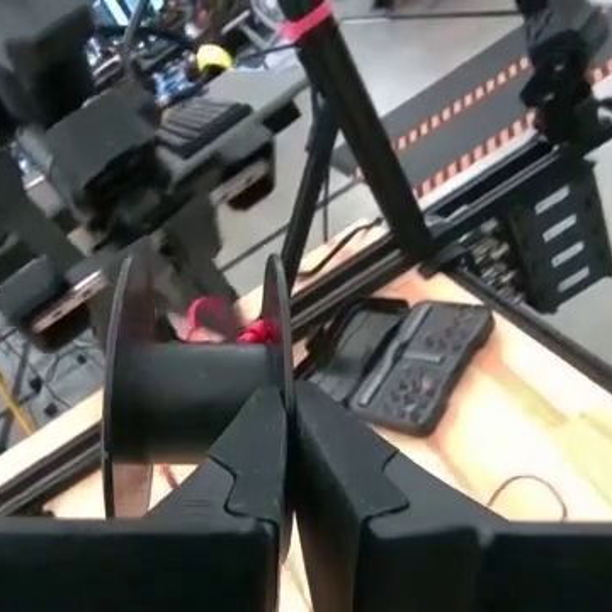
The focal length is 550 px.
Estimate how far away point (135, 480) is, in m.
0.114
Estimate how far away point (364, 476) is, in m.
0.067
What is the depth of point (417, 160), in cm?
252.7
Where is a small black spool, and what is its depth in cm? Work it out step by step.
Location: (181, 385)
Edge pixels: (106, 386), (293, 386)
Span in the image = 293 − 106 = 187 px
Actual span ≈ 3.7 cm
Depth = focal length × actual span / span in the image = 550 × 3.7 / 187 = 10.9 cm
